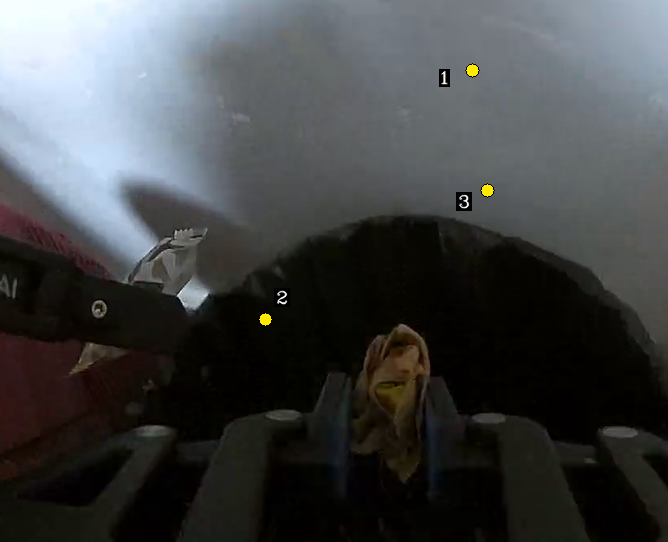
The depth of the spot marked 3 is 35cm.
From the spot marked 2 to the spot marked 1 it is 17cm.
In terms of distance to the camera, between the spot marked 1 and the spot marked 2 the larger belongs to the spot marked 2.
